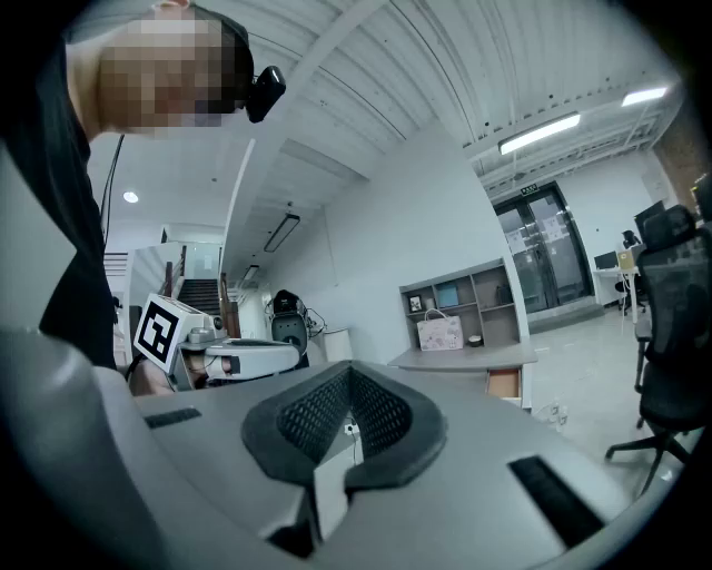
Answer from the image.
| farther-by the spot at column 441, row 154 vs the spot at column 507, row 256 | 31 cm |
| farther-by the spot at column 376, row 354 vs the spot at column 418, row 180 | 34 cm |
| the spot at column 285, row 143 → the spot at column 376, row 354 length | 249 cm |
| camera-to-spot at column 462, row 317 distance | 121 cm |
| point-to-point distance the spot at column 448, row 264–the spot at column 418, row 180 | 88 cm |
